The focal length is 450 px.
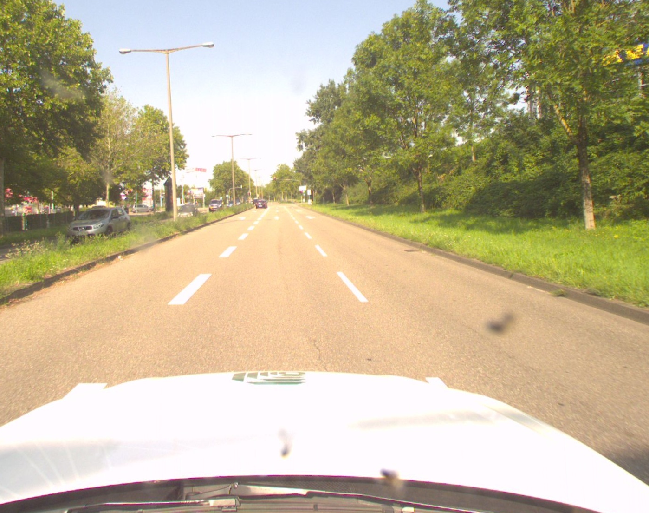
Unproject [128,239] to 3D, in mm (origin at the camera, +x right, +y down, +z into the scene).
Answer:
(-7049, -590, 15340)

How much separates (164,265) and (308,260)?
377cm

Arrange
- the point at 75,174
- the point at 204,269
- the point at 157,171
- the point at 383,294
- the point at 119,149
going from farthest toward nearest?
the point at 157,171, the point at 75,174, the point at 119,149, the point at 204,269, the point at 383,294

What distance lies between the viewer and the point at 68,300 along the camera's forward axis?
281 inches

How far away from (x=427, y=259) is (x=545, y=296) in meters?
4.52

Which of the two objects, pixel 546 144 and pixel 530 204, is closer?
pixel 530 204

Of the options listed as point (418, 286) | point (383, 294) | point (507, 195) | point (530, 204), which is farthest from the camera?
point (507, 195)

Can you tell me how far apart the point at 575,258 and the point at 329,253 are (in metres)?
6.43

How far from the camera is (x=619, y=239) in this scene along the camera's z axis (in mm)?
12222

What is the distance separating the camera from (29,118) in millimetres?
23264

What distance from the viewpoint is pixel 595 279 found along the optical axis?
737 cm

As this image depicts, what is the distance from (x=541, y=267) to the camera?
869 centimetres

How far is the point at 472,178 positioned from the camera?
97.8ft

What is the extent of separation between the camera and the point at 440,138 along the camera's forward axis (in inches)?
998

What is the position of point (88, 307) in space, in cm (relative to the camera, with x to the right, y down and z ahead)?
(-358, 78, 651)

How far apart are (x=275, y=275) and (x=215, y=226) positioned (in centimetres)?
1948

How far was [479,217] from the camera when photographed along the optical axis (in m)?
21.8

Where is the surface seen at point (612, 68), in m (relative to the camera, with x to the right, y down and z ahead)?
(6.23, -4.11, 10.43)

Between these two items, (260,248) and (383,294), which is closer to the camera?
(383,294)

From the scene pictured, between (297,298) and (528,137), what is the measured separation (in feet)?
74.9

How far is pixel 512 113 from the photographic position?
26.6 m

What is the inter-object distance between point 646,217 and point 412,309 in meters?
11.6

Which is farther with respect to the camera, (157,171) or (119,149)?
(157,171)
